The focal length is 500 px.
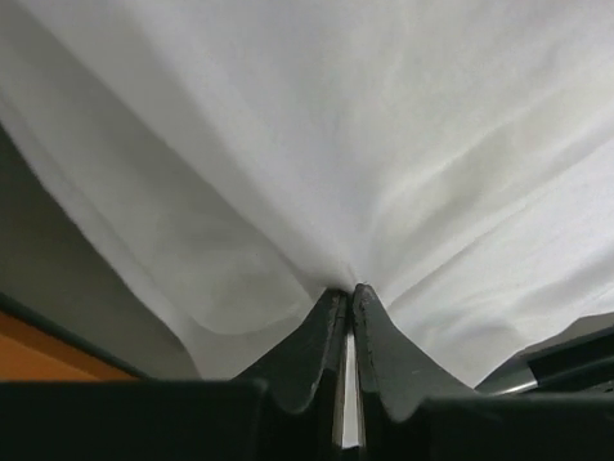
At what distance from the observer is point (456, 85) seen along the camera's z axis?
127mm

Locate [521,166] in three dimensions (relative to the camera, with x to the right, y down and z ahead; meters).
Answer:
(0.065, -0.019, 0.146)

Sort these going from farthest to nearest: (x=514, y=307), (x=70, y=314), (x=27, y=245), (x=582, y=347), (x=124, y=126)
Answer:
(x=582, y=347), (x=514, y=307), (x=70, y=314), (x=27, y=245), (x=124, y=126)

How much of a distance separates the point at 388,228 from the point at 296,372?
0.283 feet

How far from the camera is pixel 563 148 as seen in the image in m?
0.143

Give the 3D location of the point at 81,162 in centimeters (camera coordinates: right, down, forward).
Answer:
(-5.8, -1.7, 13.3)

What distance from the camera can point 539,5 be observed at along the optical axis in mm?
112

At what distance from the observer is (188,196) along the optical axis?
14.5 centimetres

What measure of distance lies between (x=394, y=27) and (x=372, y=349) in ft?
0.236

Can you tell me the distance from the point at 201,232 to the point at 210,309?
0.037 meters

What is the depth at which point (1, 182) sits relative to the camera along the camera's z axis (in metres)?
0.135

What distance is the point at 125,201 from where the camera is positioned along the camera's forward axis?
144mm

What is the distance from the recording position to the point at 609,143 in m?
0.150

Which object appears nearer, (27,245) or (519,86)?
(519,86)

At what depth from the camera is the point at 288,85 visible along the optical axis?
0.123m

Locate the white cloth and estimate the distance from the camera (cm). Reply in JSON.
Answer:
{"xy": [379, 92], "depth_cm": 12.7}

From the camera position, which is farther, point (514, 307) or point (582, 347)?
point (582, 347)

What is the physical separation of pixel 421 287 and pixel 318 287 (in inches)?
1.54
